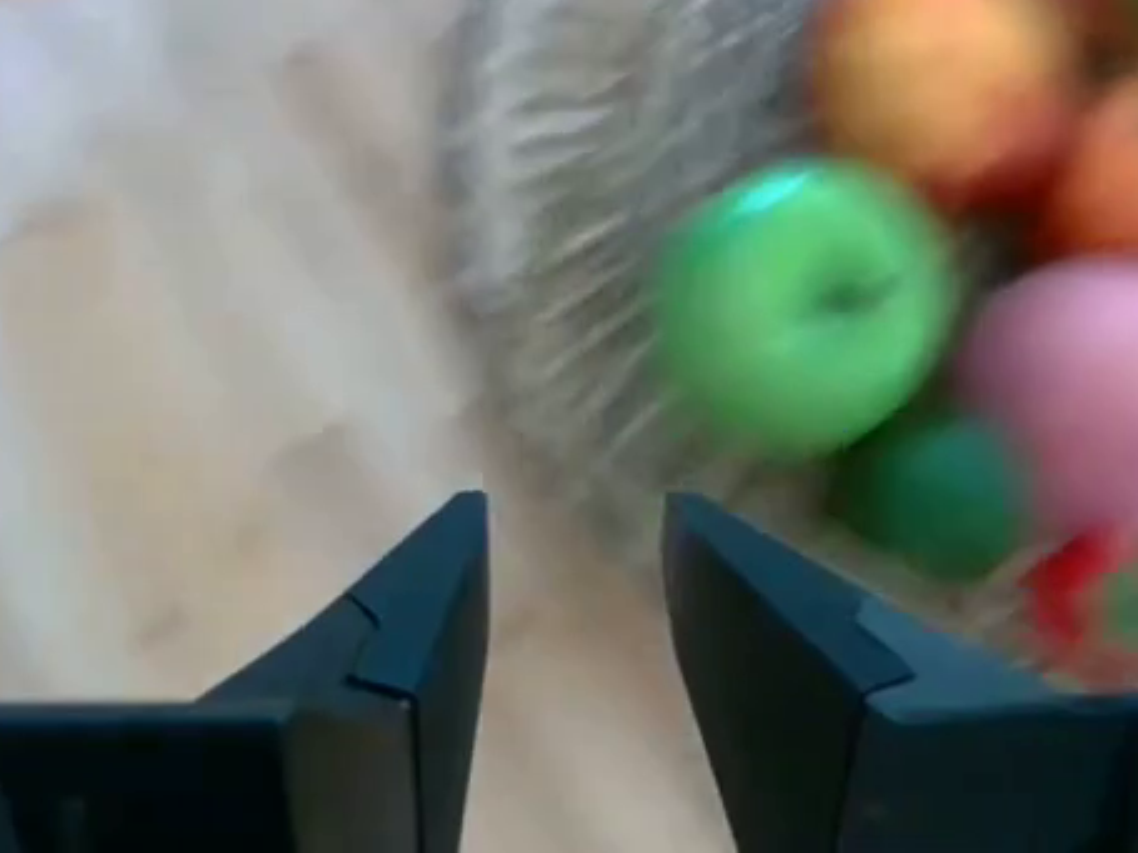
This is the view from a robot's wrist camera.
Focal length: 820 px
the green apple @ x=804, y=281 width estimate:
0.085 m.
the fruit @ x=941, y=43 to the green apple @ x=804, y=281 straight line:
0.081 m.
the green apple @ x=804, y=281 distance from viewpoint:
0.206 m.
